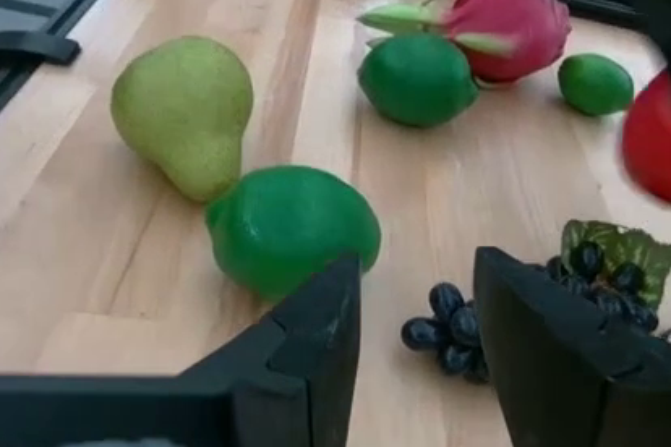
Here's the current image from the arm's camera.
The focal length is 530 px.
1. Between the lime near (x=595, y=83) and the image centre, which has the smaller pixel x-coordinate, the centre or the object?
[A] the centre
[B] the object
[A] the centre
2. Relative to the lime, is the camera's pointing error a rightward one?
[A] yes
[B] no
[B] no
